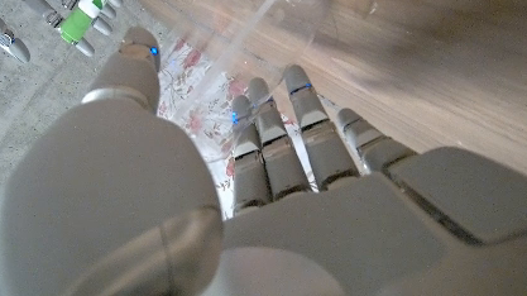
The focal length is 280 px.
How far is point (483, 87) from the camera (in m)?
0.12
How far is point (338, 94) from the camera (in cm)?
25.6
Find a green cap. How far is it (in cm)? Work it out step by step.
Position in the image: (76, 25)
Opposite edges: (64, 39), (85, 14)
Apparent size = sqrt((85 - 64)^2 + (39 - 14)^2) = 33 px
True size ≈ 2.7 cm
Distance from the camera = focal length * true size / apparent size = 280 * 2.7 / 33 = 22.9 cm
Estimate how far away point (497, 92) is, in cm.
11.7
